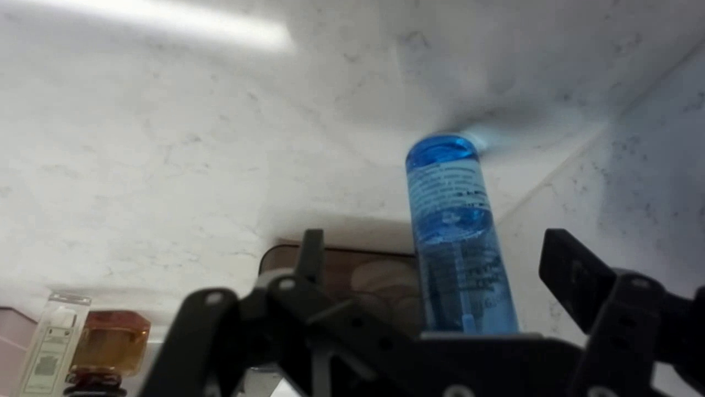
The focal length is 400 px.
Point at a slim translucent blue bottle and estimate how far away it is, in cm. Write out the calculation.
Position in the image: (468, 305)
Edge pixels: (415, 242), (495, 231)
Apparent span = √((495 - 415)² + (242 - 231)²) = 81 px
True span ≈ 3.1 cm
Distance from the camera = focal length × true span / apparent span = 400 × 3.1 / 81 = 15.3 cm
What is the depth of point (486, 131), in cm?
16.6
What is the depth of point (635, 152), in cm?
16.0
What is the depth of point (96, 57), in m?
0.129
